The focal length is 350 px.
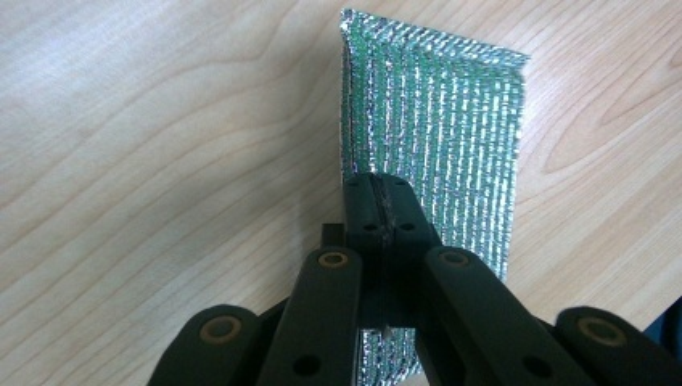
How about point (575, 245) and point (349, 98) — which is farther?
point (575, 245)

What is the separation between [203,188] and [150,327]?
6.0 cm

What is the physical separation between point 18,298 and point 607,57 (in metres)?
0.271

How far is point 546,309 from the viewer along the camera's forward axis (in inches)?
7.22

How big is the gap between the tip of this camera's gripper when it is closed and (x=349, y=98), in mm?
43

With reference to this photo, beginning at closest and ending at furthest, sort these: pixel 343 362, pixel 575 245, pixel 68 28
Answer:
pixel 343 362 → pixel 68 28 → pixel 575 245

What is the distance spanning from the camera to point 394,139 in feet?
0.430

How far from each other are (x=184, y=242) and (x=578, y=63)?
19.4 centimetres

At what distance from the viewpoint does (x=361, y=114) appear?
12.5 cm

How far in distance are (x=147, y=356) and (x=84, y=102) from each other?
3.94 inches

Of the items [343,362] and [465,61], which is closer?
[343,362]

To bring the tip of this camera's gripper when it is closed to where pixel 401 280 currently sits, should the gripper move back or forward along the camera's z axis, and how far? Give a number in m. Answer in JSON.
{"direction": "back", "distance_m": 0.030}

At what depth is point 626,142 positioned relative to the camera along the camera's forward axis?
0.179 metres

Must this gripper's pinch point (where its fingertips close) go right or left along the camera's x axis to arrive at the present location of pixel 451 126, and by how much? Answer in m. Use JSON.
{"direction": "right", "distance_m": 0.033}

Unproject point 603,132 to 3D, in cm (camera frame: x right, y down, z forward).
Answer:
(13.2, -3.1, 17.4)

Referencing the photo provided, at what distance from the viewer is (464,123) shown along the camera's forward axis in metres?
0.136

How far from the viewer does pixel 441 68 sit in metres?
0.128

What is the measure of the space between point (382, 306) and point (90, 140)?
0.381 ft

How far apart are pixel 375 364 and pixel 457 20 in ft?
0.453

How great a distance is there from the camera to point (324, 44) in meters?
0.136

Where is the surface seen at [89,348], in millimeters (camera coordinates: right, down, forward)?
(-98, 60, 134)

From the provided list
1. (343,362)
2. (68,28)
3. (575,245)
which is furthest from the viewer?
(575,245)

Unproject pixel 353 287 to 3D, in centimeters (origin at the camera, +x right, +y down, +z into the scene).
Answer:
(0.2, 1.8, 6.6)

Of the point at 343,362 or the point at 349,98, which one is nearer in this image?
the point at 343,362

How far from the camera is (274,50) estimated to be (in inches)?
5.24

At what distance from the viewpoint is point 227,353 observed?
0.174ft

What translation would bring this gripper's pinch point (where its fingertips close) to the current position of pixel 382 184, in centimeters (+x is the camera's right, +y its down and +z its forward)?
(0.4, -1.0, 0.0)
